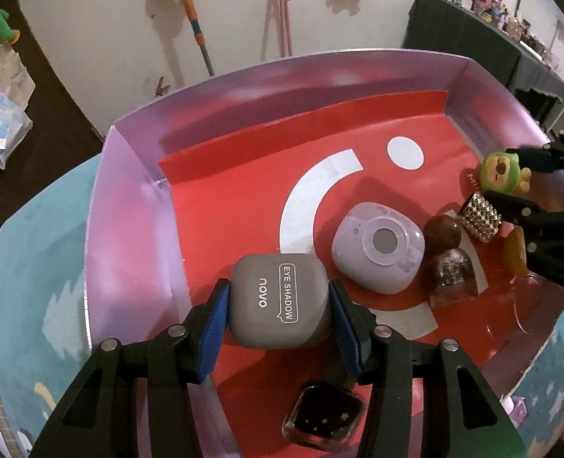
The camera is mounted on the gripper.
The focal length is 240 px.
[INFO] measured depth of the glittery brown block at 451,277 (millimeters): 103
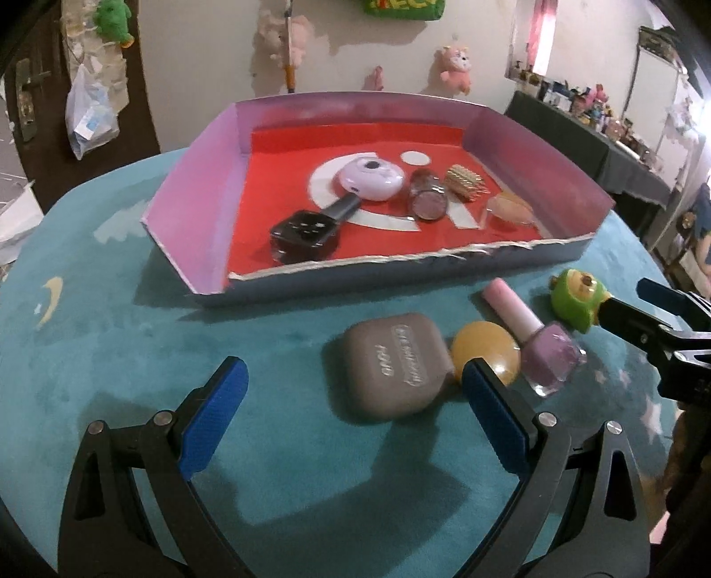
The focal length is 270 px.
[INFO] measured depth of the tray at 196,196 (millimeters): 147
